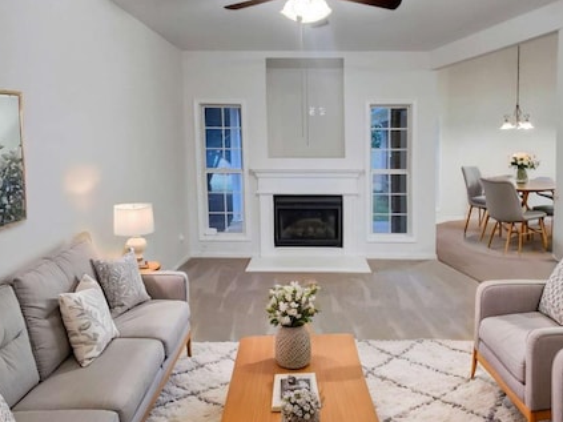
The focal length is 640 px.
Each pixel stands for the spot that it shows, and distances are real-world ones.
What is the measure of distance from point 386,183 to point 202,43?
9.39 ft

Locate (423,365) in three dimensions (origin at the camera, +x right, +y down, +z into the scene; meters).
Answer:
(0.97, 1.05, 4.22)

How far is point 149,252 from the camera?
20.7 feet

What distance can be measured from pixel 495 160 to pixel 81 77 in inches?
318

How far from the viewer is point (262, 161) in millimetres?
8187

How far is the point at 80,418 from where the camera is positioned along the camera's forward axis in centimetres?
260

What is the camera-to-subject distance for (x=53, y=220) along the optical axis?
4.10m

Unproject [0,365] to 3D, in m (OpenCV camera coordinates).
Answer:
(-1.18, 0.65, 2.71)

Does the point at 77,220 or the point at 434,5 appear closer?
the point at 77,220

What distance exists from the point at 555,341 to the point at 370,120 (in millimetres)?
5414

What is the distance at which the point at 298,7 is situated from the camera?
397 cm

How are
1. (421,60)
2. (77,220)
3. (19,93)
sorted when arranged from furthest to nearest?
(421,60) → (77,220) → (19,93)

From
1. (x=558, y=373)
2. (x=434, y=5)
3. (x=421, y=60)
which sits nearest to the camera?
(x=558, y=373)

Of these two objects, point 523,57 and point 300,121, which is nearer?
point 300,121

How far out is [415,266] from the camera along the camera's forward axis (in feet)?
24.8

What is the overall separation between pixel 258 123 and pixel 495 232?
4.16 metres

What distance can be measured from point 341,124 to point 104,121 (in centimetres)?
379

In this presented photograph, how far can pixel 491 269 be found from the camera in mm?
7191

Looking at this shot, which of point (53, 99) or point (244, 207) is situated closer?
point (53, 99)

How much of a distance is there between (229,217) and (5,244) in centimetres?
497

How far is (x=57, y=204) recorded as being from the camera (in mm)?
4157

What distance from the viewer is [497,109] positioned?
10.7m

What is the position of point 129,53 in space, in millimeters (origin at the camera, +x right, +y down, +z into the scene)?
(-1326, -1372, 5784)
